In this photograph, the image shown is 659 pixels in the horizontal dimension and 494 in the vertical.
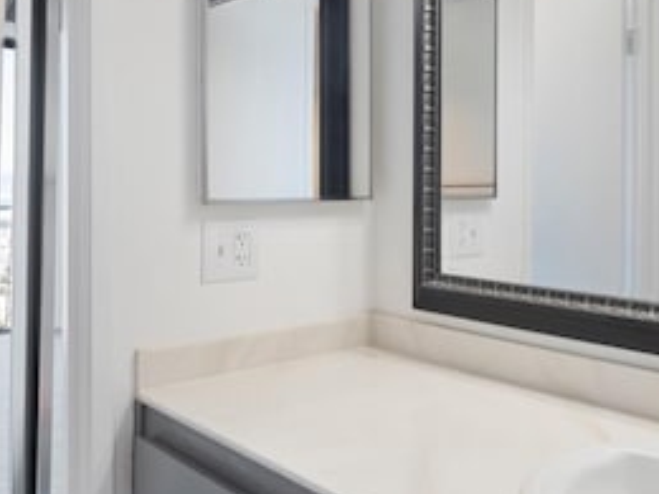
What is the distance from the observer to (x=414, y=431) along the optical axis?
4.09 feet

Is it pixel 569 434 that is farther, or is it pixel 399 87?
pixel 399 87

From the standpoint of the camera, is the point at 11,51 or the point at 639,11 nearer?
the point at 639,11

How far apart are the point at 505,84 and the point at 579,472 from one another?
84 cm

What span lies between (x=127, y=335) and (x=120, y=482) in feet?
0.92

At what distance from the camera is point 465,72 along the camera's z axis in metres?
1.60

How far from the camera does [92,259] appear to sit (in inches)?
60.3

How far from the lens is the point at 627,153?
1.31 m

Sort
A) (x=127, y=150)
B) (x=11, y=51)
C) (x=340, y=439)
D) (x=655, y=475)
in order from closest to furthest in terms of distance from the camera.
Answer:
(x=655, y=475), (x=340, y=439), (x=127, y=150), (x=11, y=51)

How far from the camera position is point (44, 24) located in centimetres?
191

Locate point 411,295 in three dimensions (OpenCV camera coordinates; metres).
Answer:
(0.20, 0.11, 1.78)

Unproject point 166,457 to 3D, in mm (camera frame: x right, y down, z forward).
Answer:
(-271, 365, 1440)

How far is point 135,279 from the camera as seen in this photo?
1.58 meters

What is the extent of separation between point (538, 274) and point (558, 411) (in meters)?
0.28

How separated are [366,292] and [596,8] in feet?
2.97

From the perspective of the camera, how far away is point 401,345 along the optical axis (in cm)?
180

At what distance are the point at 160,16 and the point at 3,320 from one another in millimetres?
1308

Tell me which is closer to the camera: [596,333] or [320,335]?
[596,333]

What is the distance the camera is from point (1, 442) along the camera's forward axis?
112 inches

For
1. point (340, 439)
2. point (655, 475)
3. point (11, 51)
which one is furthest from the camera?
point (11, 51)

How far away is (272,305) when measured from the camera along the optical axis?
5.74ft

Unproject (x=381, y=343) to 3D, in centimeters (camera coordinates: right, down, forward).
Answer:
(14, 23, 186)

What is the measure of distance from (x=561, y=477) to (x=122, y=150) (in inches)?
40.4
